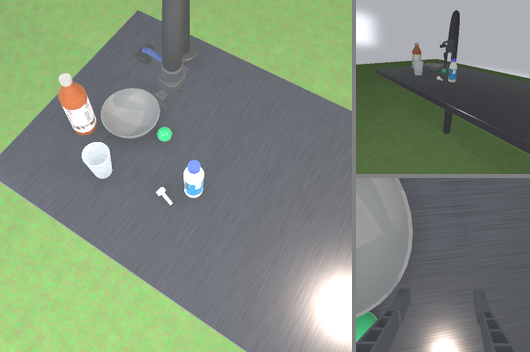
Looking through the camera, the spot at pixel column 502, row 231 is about 187mm away.
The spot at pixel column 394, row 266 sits 151mm from the camera.
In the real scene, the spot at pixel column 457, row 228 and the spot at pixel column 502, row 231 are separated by 56mm, point to point.
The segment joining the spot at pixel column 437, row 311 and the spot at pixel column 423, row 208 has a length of 125mm.
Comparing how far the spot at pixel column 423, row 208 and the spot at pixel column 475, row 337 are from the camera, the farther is the spot at pixel column 475, row 337.
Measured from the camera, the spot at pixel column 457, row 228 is 180mm away.
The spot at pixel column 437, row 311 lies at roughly 200mm from the camera.
